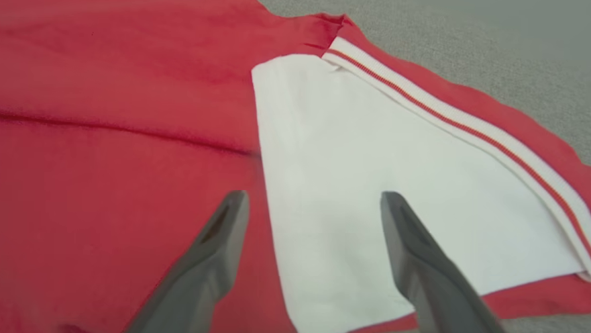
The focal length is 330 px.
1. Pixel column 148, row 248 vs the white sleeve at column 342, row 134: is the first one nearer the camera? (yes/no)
Yes
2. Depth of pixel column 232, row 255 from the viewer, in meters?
0.086 m
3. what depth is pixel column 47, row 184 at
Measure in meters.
0.129 m
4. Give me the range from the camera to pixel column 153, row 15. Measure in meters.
0.179 m
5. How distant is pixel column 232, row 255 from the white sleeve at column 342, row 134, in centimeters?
8.5 cm
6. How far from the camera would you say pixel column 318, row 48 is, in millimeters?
185 mm
